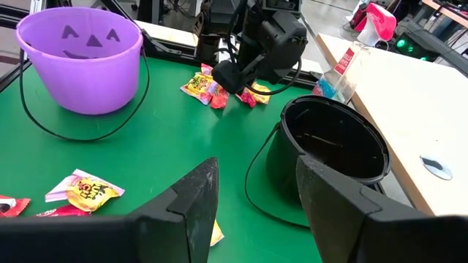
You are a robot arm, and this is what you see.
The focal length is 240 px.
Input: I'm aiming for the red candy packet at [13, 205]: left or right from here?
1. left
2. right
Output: 1
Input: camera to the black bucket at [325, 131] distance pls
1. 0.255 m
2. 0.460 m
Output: 2
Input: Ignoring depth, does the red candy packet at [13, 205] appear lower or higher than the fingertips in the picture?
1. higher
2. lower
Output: 2
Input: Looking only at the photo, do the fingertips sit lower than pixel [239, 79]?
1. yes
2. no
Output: 1
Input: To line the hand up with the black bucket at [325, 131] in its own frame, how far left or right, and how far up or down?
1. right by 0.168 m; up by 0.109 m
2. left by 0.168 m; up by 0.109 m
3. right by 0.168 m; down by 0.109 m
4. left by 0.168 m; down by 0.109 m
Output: 3
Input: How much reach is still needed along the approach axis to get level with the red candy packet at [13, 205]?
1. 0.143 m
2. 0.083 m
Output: 1
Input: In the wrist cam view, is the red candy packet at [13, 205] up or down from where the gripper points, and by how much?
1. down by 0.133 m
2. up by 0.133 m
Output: 1
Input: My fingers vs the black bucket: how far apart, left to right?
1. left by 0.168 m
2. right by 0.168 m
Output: 2
